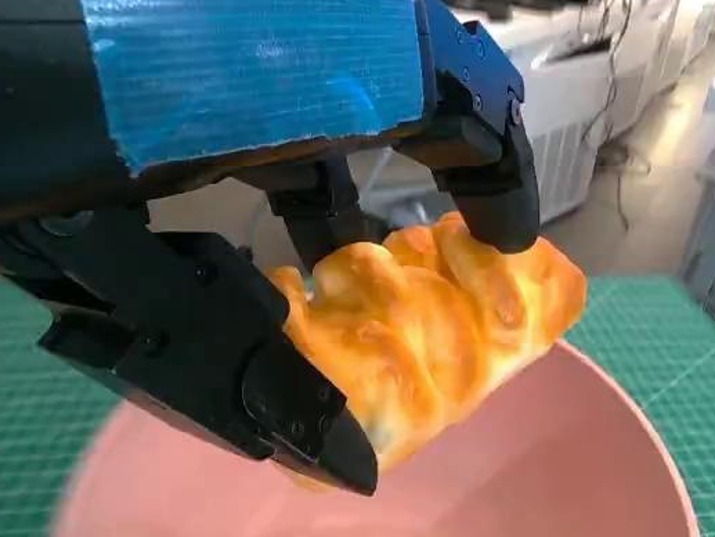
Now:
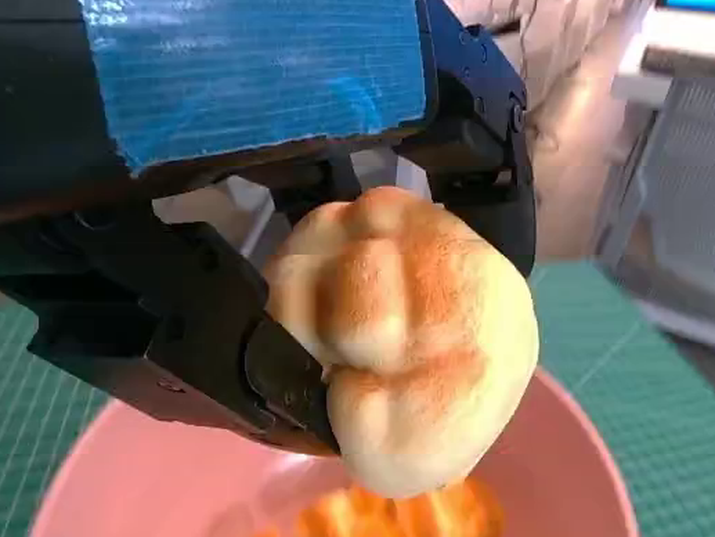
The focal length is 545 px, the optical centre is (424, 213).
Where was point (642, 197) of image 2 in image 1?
out of view
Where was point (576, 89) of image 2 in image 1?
[670, 111]
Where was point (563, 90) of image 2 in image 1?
[656, 112]
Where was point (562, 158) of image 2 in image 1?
[652, 182]
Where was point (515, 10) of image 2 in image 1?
[604, 28]
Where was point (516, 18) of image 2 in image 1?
[606, 37]
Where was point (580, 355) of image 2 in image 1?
[650, 373]
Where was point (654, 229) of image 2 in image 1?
out of view
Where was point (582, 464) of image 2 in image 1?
[632, 474]
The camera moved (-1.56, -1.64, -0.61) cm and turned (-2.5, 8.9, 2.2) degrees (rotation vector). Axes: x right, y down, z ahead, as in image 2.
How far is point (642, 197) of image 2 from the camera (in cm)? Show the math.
In image 1: out of view, so can't triangulate
Depth by eye ≈ 98.4 cm
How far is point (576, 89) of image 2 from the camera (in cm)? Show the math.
In image 1: (670, 111)
Lens distortion: small
With the camera's turn undone = (670, 111) rotated by (2.5, -8.9, -2.2) degrees = (572, 85)
Shift in x = 572 - 576 = -4 px, too small to triangulate
Depth by eye ≈ 299.6 cm
